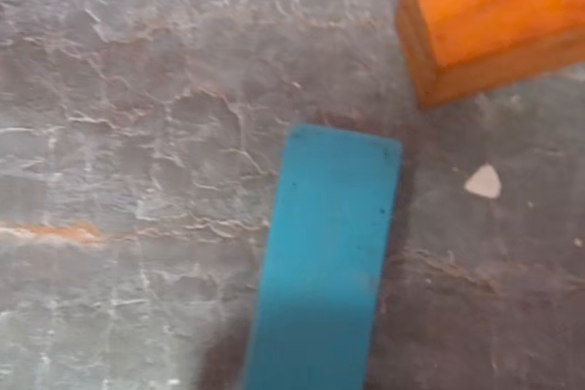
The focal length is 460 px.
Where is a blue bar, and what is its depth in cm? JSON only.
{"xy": [318, 326], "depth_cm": 11.2}
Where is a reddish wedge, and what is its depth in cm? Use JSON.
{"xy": [523, 22], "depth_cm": 9.8}
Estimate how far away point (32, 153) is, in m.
0.140
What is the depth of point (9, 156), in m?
0.141
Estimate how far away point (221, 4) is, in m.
0.138
